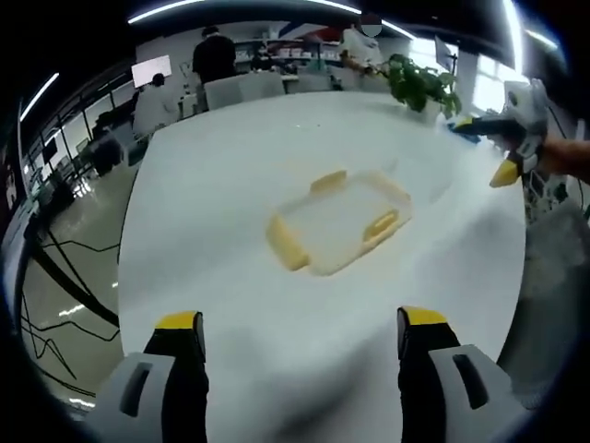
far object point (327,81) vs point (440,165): Point (327,81).
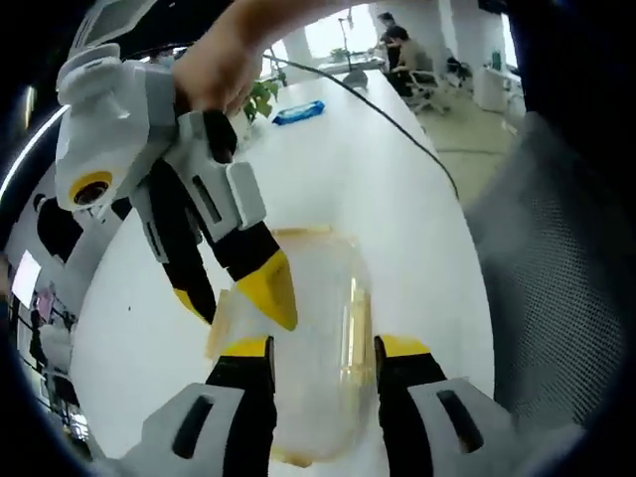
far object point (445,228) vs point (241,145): Point (241,145).
